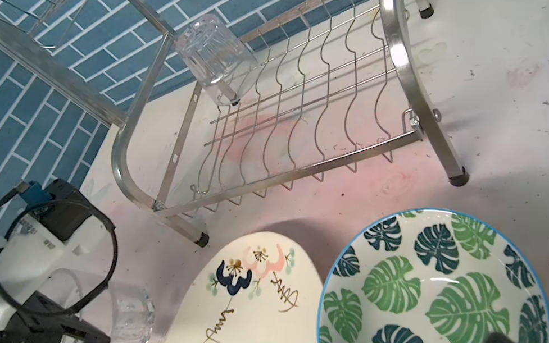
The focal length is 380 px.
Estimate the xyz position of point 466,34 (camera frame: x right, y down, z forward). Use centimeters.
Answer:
(21.4, -14.4, 40.6)

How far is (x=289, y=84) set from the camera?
55.8 centimetres

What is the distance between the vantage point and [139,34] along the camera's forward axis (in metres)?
0.735

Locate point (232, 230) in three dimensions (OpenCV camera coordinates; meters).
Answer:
(-0.050, 0.066, 0.475)

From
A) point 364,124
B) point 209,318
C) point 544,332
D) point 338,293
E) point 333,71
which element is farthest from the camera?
point 333,71

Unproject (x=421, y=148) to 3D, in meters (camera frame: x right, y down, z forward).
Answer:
(0.146, -0.022, 0.371)

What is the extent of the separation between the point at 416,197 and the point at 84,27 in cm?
70.1

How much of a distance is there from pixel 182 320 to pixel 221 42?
306 millimetres

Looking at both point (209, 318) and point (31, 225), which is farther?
point (209, 318)

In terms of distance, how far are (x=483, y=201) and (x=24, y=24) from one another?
2.843 ft

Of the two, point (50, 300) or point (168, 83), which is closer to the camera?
point (50, 300)

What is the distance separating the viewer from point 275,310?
1.133ft

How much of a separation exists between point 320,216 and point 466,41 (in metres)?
0.241

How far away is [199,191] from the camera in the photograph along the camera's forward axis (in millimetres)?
539

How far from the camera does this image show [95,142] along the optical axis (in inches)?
36.32

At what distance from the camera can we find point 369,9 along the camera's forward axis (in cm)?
53.1

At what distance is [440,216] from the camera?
23.7 cm

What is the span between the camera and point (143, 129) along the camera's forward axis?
779 mm

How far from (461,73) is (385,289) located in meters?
0.242

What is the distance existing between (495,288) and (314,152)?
260 millimetres

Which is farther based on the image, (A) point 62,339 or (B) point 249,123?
(B) point 249,123

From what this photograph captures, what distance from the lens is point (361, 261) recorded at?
0.257 meters

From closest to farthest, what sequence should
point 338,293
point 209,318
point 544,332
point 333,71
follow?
point 544,332 → point 338,293 → point 209,318 → point 333,71
